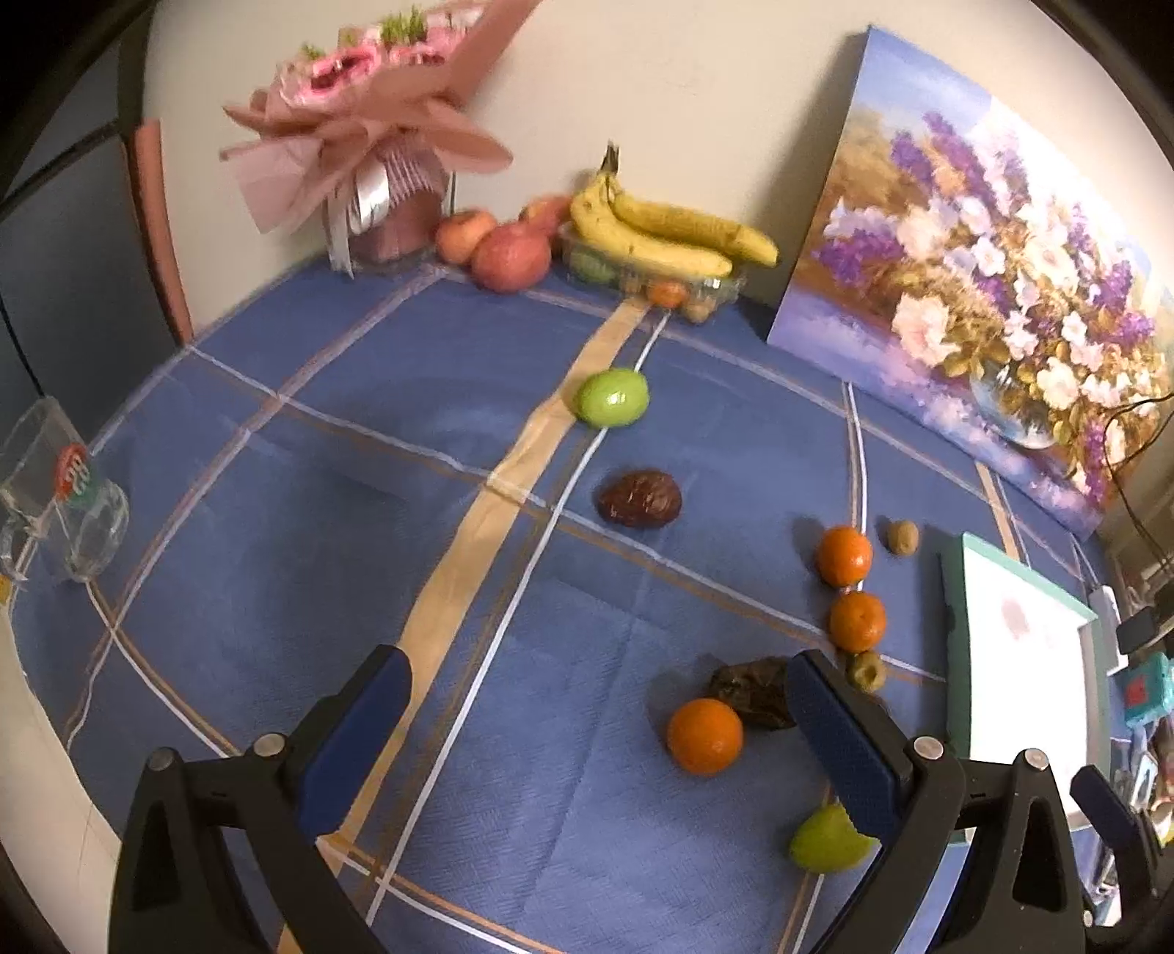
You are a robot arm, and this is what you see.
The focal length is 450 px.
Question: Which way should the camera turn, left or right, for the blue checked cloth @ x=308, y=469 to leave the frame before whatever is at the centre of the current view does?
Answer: right

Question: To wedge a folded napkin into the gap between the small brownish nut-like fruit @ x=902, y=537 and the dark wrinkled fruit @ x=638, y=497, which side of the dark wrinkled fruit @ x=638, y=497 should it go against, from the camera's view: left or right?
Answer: right

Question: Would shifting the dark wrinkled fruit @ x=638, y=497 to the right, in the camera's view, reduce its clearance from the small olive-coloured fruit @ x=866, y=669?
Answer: yes

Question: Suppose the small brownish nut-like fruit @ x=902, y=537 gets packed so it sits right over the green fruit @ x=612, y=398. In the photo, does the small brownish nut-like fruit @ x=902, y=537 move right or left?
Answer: left

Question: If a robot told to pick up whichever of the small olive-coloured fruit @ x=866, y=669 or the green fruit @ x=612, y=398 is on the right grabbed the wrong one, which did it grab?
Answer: the green fruit

